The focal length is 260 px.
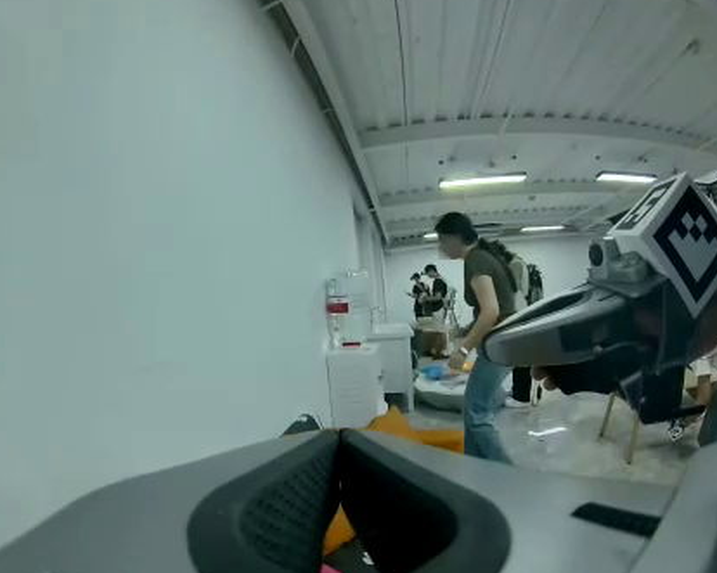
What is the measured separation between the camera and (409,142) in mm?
2398

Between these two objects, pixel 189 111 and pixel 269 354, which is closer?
pixel 189 111

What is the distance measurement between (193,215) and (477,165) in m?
3.242

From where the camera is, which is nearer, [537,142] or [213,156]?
[213,156]

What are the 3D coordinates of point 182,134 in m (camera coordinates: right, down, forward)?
(-0.461, -0.420, 0.567)

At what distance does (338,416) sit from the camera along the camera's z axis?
147.8 cm

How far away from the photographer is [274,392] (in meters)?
0.917

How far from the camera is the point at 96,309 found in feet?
1.114

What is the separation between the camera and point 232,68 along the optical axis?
31.22 inches

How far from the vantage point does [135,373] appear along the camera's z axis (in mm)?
402

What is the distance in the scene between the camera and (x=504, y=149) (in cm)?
259.0

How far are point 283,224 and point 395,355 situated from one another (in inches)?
64.85

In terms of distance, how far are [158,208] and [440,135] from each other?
2569 millimetres

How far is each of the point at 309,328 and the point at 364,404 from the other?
585 millimetres

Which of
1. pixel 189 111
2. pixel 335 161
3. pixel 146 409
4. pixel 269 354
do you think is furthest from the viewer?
pixel 335 161

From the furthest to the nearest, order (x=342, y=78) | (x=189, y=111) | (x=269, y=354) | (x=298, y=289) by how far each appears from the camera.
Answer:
(x=342, y=78), (x=298, y=289), (x=269, y=354), (x=189, y=111)

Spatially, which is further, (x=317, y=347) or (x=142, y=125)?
(x=317, y=347)

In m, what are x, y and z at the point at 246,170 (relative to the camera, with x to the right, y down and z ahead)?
(-0.405, -0.435, 0.881)

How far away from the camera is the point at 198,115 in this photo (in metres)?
0.625

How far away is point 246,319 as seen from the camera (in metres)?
0.813

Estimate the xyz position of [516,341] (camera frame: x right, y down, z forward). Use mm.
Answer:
(100, 33, 150)

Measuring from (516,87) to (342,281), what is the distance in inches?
89.63

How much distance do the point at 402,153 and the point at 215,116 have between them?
2.409 meters
